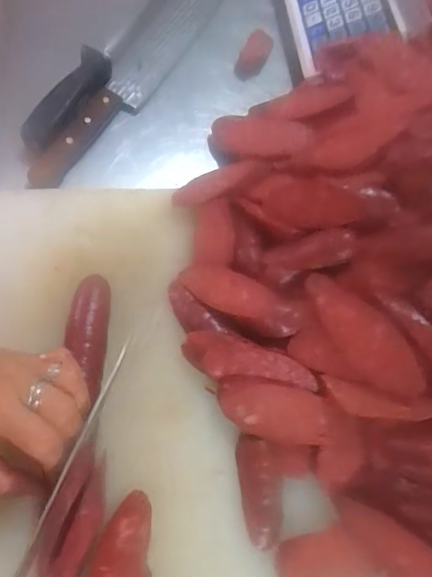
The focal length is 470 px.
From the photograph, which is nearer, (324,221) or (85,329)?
(85,329)

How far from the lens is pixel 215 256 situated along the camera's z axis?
0.397 metres

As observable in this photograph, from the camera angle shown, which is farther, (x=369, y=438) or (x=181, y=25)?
(x=181, y=25)

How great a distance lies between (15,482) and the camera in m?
0.278

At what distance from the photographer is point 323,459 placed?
0.354 metres

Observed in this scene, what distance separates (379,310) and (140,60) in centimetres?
34.4

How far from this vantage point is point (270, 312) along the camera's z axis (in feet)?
1.200

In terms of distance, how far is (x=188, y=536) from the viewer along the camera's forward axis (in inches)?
13.07

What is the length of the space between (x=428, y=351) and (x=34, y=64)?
59.2 cm

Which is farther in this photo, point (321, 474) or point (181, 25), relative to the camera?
point (181, 25)

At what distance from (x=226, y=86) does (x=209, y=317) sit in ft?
0.907

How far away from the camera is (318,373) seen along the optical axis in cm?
35.6

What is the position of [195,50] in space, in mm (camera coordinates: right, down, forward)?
(-26, -262, 517)

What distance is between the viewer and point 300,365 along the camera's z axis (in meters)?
0.357

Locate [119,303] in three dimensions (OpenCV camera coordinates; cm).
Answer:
(-8.1, 1.2, 37.5)

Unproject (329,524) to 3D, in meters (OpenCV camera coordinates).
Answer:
(0.075, 0.165, 0.349)

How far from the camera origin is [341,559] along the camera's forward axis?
1.127ft

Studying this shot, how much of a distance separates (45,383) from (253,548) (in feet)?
0.619

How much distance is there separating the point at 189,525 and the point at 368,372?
6.47 inches

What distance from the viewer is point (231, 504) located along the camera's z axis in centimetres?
34.5

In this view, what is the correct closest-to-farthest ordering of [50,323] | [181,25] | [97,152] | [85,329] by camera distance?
[85,329] → [50,323] → [97,152] → [181,25]

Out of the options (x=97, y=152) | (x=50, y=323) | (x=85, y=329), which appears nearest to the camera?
(x=85, y=329)

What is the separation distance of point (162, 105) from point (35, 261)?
0.738ft
